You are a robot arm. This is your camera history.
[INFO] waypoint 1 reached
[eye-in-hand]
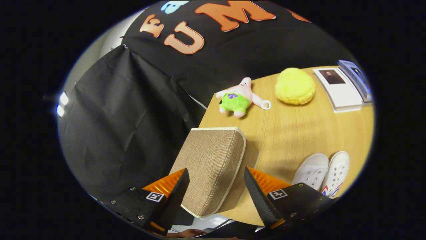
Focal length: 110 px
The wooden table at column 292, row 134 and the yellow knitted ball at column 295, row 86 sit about 194 millimeters from each other.
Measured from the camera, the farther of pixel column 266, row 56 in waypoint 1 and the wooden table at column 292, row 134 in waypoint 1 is pixel column 266, row 56 in waypoint 1.
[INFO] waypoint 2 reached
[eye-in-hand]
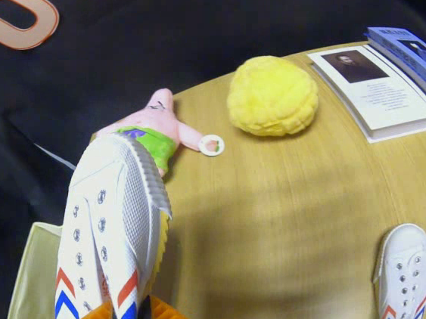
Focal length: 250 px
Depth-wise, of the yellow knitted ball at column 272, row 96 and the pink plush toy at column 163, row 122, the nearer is the yellow knitted ball.
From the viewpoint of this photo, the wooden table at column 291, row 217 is 351 millimeters away.
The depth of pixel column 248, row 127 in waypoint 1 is 464 millimeters.
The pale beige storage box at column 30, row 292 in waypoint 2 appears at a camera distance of 246 millimeters.
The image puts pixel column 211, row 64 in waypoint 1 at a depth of 715 millimeters.
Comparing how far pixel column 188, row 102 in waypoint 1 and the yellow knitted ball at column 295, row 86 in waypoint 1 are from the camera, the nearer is the yellow knitted ball at column 295, row 86 in waypoint 1.
